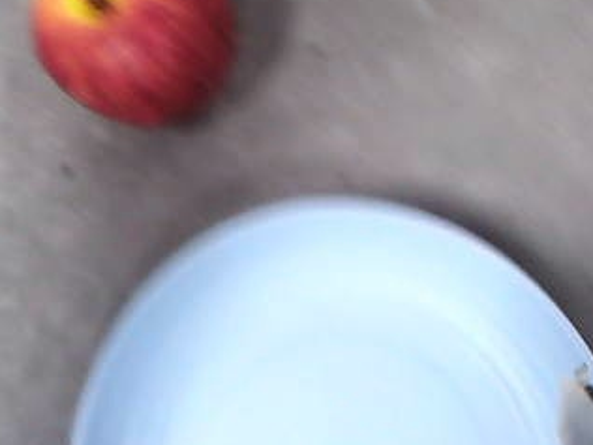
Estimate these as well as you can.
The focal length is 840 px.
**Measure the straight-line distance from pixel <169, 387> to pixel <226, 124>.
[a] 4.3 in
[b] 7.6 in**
[a]

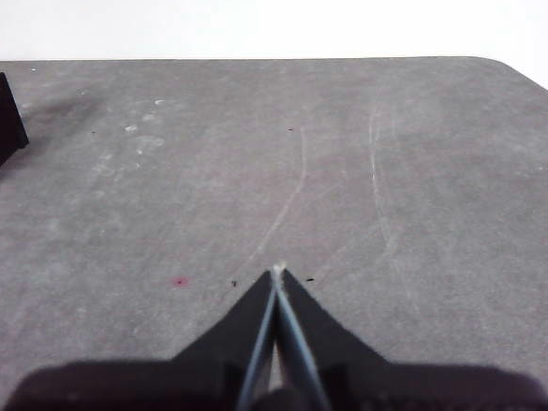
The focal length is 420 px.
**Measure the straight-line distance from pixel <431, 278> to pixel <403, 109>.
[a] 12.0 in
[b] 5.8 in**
[a]

